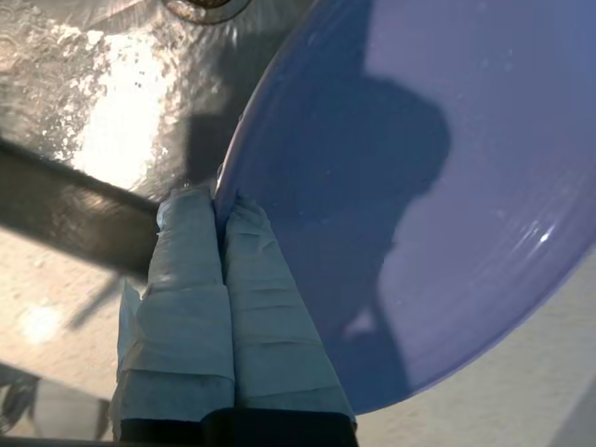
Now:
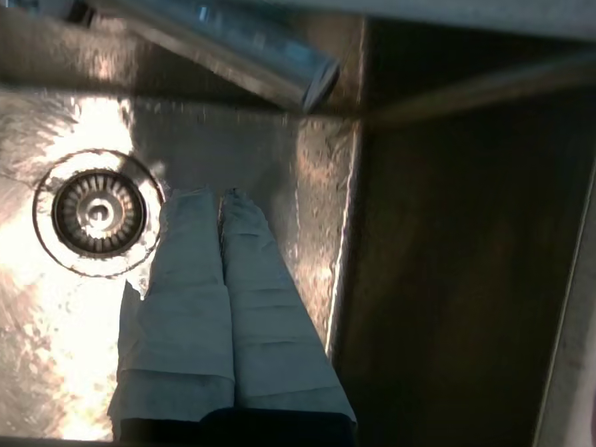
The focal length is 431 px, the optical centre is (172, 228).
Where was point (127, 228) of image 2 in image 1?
out of view
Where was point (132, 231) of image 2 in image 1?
out of view
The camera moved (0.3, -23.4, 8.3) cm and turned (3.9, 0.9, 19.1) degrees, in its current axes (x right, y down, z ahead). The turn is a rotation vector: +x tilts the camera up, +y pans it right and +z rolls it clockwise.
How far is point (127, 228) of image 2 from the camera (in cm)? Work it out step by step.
In image 1: out of view, so can't triangulate
Depth ≈ 40.7 cm
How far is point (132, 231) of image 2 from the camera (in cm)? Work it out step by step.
In image 1: out of view, so can't triangulate
Depth ≈ 40.7 cm
